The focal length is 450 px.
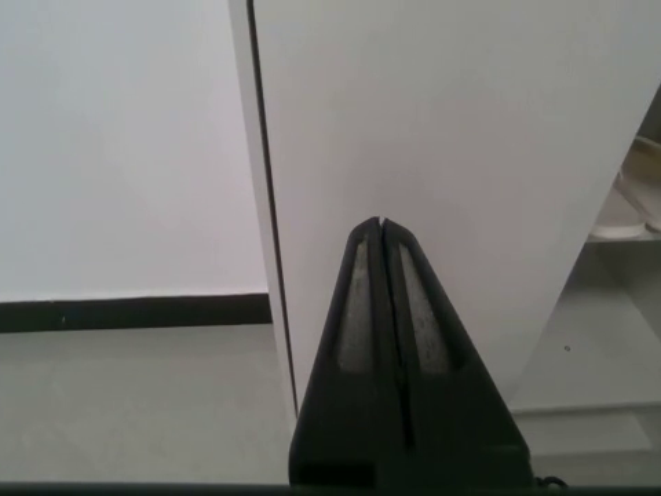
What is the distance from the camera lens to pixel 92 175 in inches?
21.28

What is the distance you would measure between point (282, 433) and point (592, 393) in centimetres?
37.1

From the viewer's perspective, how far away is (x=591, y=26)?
21.4cm

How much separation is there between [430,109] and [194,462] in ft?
1.69

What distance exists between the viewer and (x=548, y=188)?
0.896ft

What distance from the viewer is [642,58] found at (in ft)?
0.73

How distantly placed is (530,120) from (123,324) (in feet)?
2.10

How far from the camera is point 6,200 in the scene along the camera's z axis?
1.831ft

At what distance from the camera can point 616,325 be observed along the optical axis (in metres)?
0.55

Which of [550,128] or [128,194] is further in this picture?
[128,194]

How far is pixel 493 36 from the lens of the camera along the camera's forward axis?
214mm

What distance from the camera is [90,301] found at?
660mm

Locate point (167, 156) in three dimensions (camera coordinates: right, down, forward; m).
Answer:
(-0.188, -0.106, 0.527)

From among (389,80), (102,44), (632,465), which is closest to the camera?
(389,80)

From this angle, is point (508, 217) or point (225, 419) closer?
point (508, 217)

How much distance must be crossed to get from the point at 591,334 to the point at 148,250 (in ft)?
1.89

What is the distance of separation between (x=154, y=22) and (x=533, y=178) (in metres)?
0.38

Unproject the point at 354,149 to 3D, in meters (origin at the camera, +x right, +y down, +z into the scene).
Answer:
(0.013, -0.054, 0.248)

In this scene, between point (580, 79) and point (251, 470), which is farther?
point (251, 470)

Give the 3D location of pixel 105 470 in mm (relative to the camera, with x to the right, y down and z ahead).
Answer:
(-275, 272, 553)

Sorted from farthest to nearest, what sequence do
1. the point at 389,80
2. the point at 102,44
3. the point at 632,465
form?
the point at 632,465
the point at 102,44
the point at 389,80

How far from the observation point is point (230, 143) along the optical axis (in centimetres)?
51.9

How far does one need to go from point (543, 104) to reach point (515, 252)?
10.7cm
